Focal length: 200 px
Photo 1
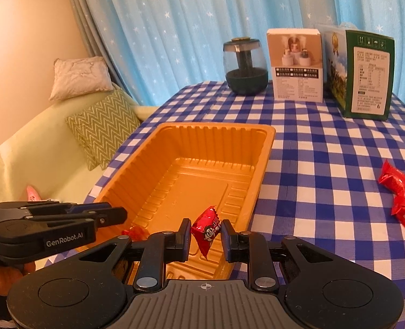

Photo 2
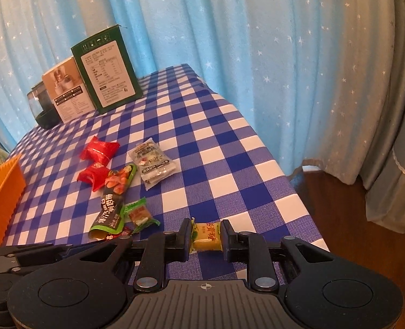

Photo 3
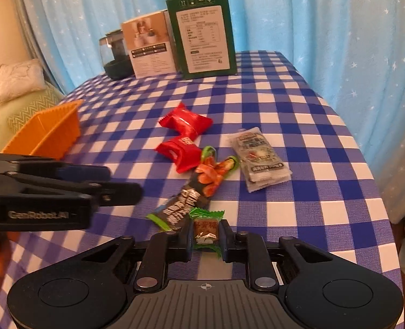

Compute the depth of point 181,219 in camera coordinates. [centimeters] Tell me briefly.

The distance between the lens and point 181,219 is 15.0 cm.

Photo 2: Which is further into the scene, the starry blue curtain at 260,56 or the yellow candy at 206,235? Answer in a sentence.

Of the starry blue curtain at 260,56 and the yellow candy at 206,235, the one with the larger depth is the starry blue curtain.

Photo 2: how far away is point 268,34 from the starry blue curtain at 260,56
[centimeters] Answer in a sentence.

In the real scene, the starry blue curtain at 260,56 and point 268,34 are separated by 9.7 cm, point to point.

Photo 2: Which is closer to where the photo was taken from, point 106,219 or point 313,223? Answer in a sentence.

For point 106,219 versus point 313,223, closer to the camera is point 313,223.

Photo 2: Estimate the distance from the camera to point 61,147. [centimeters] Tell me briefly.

Measured from the camera, point 61,147 is 39.6 cm away.

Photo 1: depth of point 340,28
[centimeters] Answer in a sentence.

Relative to the camera, point 340,28 sits at a depth of 26.8 cm.

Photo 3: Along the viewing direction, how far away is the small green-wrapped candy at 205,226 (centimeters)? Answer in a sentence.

The small green-wrapped candy at 205,226 appears at a camera distance of 13.1 cm.

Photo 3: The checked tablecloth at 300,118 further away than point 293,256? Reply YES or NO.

YES

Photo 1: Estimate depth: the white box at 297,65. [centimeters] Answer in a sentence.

Looking through the camera, the white box at 297,65 is about 40.6 cm away.

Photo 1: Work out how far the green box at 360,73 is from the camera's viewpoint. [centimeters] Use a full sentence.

The distance from the camera to the green box at 360,73 comes out to 28.7 cm.

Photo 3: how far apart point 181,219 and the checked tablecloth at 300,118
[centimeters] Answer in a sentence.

The estimated distance from the checked tablecloth at 300,118 to point 181,219 is 23.5 cm.

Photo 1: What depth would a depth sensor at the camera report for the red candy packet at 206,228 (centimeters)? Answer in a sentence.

In camera coordinates, the red candy packet at 206,228 has a depth of 13.2 cm.

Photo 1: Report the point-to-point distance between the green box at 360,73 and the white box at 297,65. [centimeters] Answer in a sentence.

Between the green box at 360,73 and the white box at 297,65, the distance is 15.9 cm.

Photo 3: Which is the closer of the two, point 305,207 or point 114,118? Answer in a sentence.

From the camera's viewpoint, the closer of point 305,207 and point 114,118 is point 305,207.

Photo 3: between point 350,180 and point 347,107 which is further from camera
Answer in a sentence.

Depth comparison of point 350,180 and point 347,107: the farther is point 347,107.

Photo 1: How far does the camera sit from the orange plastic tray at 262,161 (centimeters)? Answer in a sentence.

The photo places the orange plastic tray at 262,161 at a depth of 23.9 cm.

